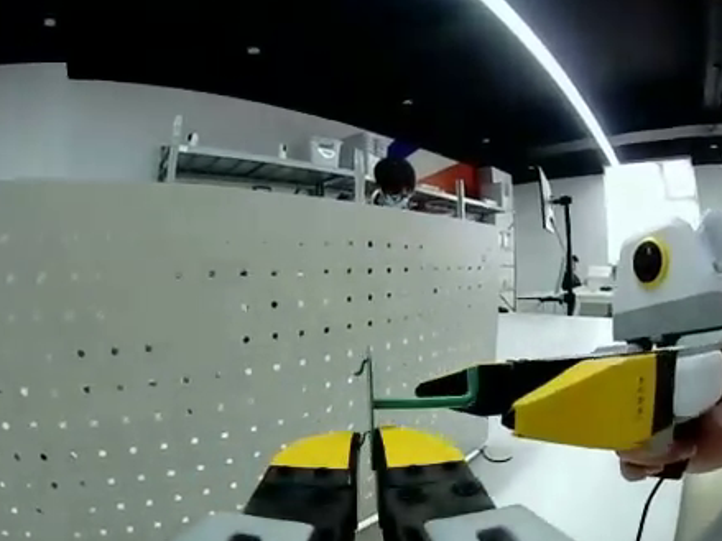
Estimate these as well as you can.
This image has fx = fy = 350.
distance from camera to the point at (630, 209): 4.12m
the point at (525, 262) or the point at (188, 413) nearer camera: the point at (188, 413)
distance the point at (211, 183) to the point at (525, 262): 4.41m
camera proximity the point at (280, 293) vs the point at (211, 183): the point at (280, 293)
